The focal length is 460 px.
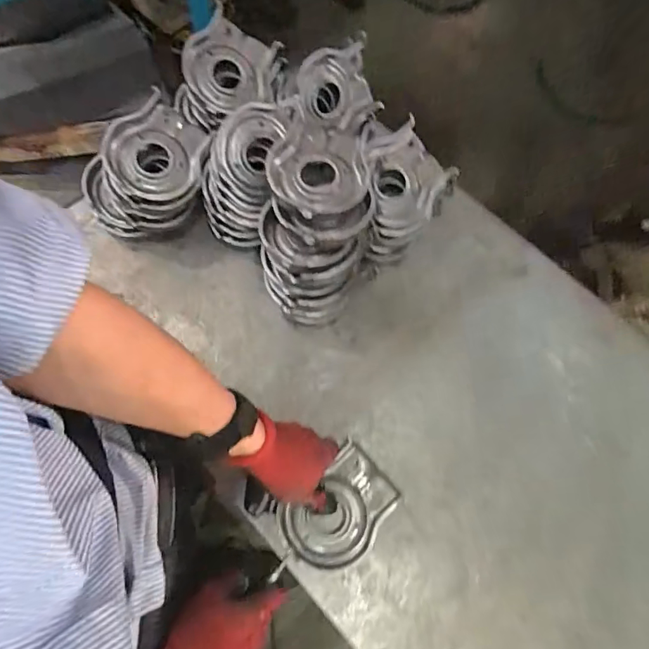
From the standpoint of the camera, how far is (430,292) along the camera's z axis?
600 mm

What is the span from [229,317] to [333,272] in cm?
16.8

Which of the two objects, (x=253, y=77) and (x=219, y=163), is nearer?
(x=219, y=163)

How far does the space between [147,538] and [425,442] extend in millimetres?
312

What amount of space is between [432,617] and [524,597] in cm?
9.9

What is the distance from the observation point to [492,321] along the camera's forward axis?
59.0 centimetres

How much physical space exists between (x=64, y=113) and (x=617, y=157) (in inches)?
71.85

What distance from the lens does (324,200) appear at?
0.470 meters

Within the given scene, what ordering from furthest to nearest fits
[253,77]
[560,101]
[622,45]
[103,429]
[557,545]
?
[560,101] → [622,45] → [253,77] → [557,545] → [103,429]

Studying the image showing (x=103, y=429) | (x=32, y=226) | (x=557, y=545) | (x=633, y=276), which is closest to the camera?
(x=32, y=226)

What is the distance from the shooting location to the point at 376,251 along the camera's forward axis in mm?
575

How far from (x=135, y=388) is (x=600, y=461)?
50.0cm

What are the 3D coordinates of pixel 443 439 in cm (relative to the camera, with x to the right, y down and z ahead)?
(13.7, 13.3, 53.3)

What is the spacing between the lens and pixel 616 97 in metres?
1.468

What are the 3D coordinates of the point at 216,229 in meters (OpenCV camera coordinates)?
(-0.140, -0.122, 0.596)

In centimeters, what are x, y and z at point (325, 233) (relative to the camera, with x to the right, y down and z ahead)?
(0.1, -9.3, 47.1)

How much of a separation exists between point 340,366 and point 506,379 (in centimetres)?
20.4

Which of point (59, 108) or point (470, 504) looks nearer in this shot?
point (470, 504)

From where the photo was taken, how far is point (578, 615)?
1.533 feet

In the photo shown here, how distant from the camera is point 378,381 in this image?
55.2cm

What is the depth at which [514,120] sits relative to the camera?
5.287 feet

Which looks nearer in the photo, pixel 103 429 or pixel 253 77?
pixel 103 429

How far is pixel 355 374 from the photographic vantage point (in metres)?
0.553
